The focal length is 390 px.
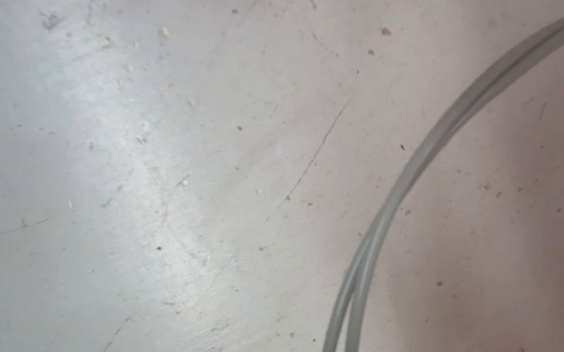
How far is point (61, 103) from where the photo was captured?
167 millimetres

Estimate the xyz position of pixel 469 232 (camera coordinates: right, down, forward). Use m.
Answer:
(0.083, 0.023, 0.163)

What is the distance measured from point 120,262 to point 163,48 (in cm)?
8.4

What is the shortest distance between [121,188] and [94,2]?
2.66 inches

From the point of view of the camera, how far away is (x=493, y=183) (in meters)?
0.160

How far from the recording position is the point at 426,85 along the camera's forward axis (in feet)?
0.516

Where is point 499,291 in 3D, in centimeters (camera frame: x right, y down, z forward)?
(9.9, 4.9, 16.5)

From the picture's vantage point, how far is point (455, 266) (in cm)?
16.5

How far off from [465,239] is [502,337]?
0.158ft

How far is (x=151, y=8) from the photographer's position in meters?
0.161

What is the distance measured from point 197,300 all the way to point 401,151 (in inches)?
4.13

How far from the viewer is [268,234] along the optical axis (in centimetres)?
16.8

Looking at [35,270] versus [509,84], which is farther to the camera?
[35,270]

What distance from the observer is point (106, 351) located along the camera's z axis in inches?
7.00

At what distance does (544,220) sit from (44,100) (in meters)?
0.213

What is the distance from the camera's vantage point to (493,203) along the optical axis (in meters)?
0.161

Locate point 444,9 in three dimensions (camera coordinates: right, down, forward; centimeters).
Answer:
(6.6, -6.4, 15.4)

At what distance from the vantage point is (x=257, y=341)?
0.173 metres

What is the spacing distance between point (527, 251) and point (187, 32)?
169mm
